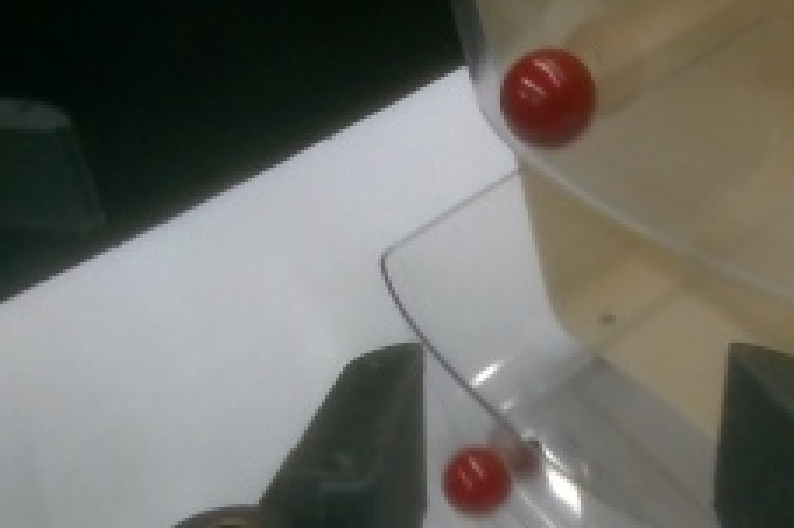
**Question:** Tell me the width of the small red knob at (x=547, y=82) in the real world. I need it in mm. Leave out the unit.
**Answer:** 16

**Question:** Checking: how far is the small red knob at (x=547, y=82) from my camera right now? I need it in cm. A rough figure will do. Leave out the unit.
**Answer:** 13

